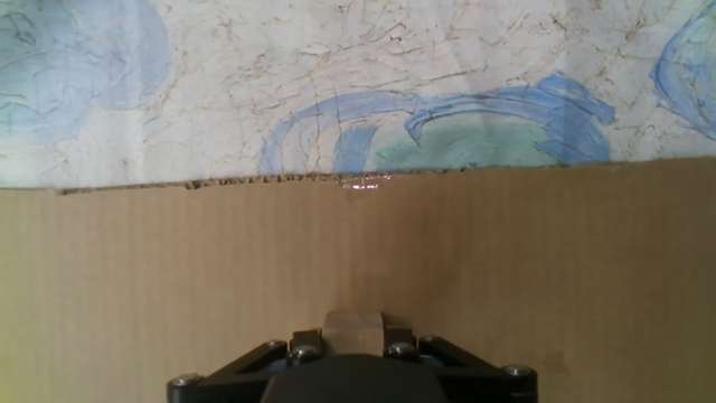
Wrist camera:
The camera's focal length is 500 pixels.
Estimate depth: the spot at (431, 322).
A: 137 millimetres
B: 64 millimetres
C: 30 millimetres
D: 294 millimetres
D
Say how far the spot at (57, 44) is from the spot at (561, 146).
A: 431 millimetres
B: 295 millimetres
B
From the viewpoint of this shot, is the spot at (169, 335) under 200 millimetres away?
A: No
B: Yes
A
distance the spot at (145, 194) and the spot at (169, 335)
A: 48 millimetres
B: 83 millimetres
B
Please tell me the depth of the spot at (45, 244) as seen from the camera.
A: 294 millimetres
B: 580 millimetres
A
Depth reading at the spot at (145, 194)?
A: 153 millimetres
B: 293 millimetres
B
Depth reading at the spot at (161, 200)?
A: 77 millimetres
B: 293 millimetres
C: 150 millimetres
B
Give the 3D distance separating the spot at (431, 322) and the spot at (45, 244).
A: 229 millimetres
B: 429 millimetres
A
